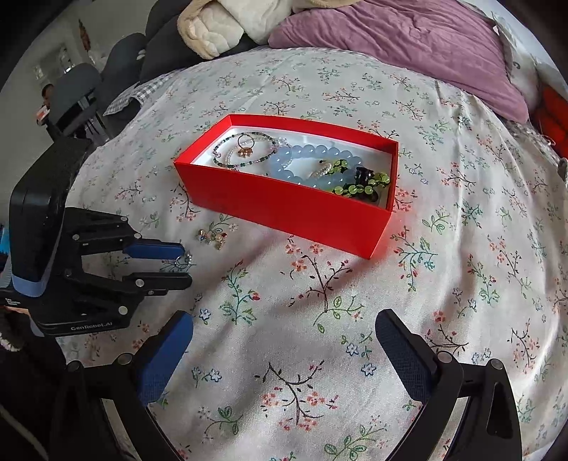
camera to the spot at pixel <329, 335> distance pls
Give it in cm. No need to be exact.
Looks like 14 cm.
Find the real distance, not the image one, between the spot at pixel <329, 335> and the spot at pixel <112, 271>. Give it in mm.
Looks like 226 mm.
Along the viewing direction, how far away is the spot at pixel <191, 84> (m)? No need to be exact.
0.42 m.
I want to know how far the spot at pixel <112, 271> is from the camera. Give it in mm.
Close to 183 mm.
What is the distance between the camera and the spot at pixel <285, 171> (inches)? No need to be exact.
The camera is 6 in from the spot at pixel <285, 171>.
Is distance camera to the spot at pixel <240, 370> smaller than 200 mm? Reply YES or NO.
YES
